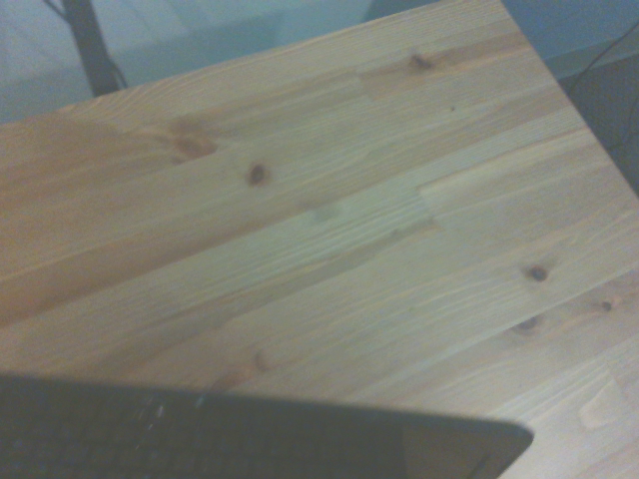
The 3D distance between the surface at (577, 338) and the surface at (366, 323) comes to 17 cm.
Of the pair the surface at (111, 311) and the surface at (272, 134), the one farther out is the surface at (272, 134).
The depth of the surface at (366, 323) is 46 cm.
The surface at (412, 255) lies at roughly 49 cm from the camera.
